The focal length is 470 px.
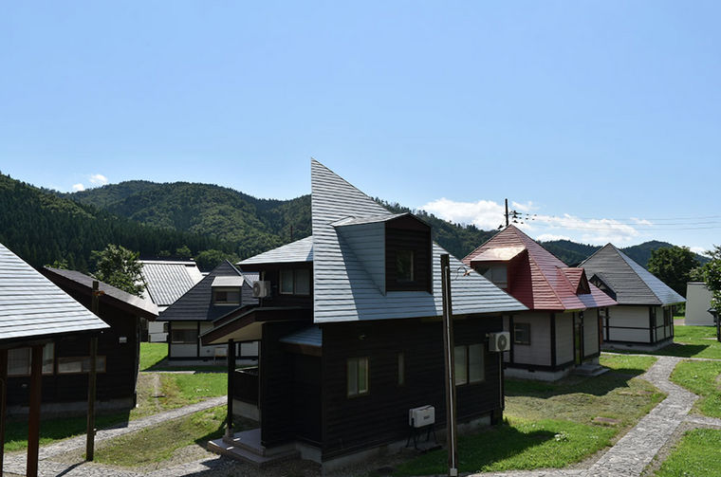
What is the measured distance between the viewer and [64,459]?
14062 mm

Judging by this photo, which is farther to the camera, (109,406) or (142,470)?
(109,406)

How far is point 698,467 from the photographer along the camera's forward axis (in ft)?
40.7

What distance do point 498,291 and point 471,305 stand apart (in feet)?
8.29

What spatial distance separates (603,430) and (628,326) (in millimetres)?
22746

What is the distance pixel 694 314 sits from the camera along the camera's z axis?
53000 mm

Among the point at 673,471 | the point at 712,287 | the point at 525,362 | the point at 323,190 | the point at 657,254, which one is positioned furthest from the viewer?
the point at 657,254

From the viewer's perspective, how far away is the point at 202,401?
21047 mm

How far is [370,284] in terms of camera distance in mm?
14672

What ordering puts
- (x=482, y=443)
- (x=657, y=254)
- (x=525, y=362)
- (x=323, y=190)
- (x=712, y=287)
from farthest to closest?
(x=657, y=254), (x=712, y=287), (x=525, y=362), (x=323, y=190), (x=482, y=443)

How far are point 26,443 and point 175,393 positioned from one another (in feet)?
25.2

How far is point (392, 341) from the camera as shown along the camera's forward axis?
14383 millimetres

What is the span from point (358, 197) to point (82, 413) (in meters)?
14.3

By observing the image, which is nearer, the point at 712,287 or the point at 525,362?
the point at 525,362

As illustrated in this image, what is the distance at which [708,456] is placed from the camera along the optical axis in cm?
1323

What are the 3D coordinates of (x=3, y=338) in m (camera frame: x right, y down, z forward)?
(-6.87, 1.92, 9.02)

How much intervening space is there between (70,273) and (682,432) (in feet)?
86.6

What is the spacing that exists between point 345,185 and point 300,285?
4707mm

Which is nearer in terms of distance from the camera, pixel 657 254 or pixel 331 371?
pixel 331 371

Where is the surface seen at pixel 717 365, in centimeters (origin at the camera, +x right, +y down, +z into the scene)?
(2088, 743, 2742)

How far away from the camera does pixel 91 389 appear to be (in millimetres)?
14602

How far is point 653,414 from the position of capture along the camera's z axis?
1823 centimetres

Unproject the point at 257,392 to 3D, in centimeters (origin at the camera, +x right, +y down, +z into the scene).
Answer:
(-334, 499, 1523)
